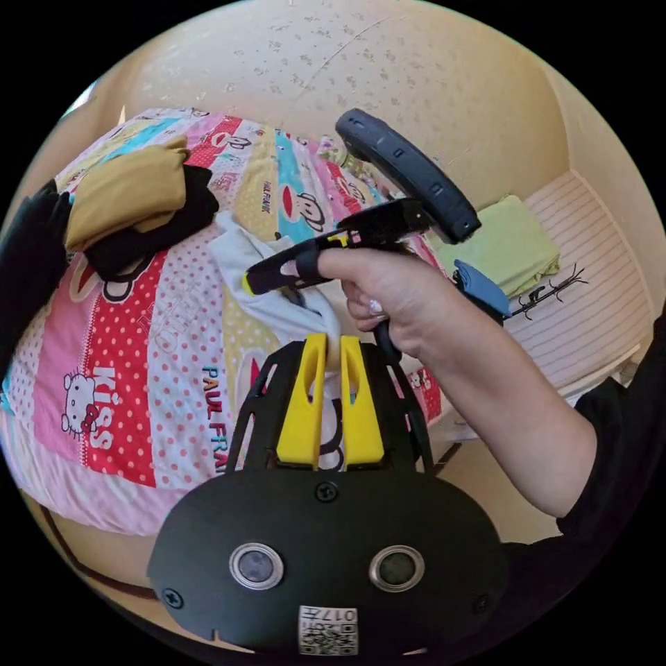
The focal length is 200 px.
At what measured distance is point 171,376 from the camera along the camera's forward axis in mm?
211

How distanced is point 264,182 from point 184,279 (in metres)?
0.46

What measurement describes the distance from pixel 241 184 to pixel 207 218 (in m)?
0.23

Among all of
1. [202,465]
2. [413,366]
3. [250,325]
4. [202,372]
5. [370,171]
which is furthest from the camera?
[370,171]

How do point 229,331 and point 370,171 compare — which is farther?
point 370,171

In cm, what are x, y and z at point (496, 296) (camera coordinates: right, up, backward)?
(75.3, 20.0, -71.4)

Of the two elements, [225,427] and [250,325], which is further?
[250,325]

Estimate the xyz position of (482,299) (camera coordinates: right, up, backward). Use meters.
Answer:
(0.645, 0.175, -0.701)

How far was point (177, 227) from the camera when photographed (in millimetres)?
257

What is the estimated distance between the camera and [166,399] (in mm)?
196

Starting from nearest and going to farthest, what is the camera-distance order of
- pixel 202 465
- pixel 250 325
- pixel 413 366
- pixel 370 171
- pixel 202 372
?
1. pixel 202 465
2. pixel 202 372
3. pixel 250 325
4. pixel 413 366
5. pixel 370 171

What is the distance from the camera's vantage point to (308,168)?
75.2 cm

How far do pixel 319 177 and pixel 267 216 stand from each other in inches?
23.89

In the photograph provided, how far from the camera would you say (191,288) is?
0.27 meters

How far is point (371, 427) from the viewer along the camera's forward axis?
7.1cm

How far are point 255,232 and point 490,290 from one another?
97.1cm

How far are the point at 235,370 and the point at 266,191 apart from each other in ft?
1.76

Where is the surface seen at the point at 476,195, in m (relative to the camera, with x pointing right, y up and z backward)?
(1.608, 1.636, -1.495)

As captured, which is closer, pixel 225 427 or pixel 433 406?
pixel 225 427

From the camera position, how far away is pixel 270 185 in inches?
19.54

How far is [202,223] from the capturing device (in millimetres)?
302

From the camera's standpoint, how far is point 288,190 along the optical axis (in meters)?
0.54

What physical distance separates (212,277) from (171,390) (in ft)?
0.67
